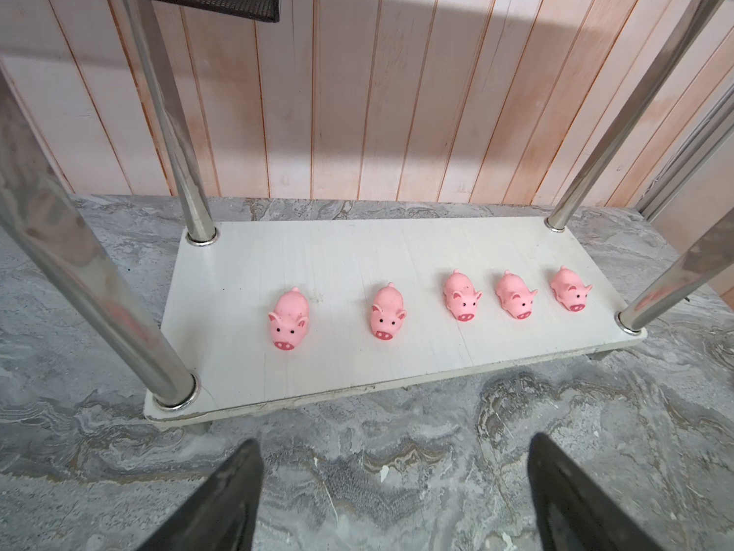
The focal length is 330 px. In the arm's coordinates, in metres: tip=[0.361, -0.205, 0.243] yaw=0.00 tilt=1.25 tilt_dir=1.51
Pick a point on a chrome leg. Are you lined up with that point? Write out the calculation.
Chrome leg: pixel (56, 233)
Going straight down, the gripper lands at: (342, 550)
Error right in the image ≈ -0.135 m
Error up in the image ≈ 0.068 m
Image right, in the arm's axes = (cos(yaw), sin(yaw)) = (cos(0.00), sin(0.00)) = (1.000, 0.000)
Image up, in the arm's axes = (-sin(yaw), cos(yaw)) = (0.000, 1.000)
Move = error right * image right + error up * image up = -0.135 * (1.000, 0.000) + 0.068 * (0.000, 1.000) = (-0.135, 0.068) m
Goal = tip + move = (0.361, -0.205) + (-0.135, 0.068) = (0.226, -0.137) m
Distance to move = sqrt((-0.135)^2 + 0.068^2) = 0.151 m
Lined up (within 0.02 m)? 0.151 >= 0.02, so no
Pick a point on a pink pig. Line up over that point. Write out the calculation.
Pink pig: pixel (288, 316)
Going straight down, the gripper lands at: (342, 550)
Error right in the image ≈ -0.067 m
Error up in the image ≈ 0.132 m
Image right, in the arm's axes = (cos(yaw), sin(yaw)) = (cos(0.00), sin(0.00)) = (1.000, 0.000)
Image up, in the arm's axes = (-sin(yaw), cos(yaw)) = (0.000, 1.000)
Move = error right * image right + error up * image up = -0.067 * (1.000, 0.000) + 0.132 * (0.000, 1.000) = (-0.067, 0.132) m
Goal = tip + move = (0.361, -0.205) + (-0.067, 0.132) = (0.294, -0.073) m
Distance to move = sqrt((-0.067)^2 + 0.132^2) = 0.148 m
Lined up already (within 0.02 m)? 0.148 >= 0.02, so no
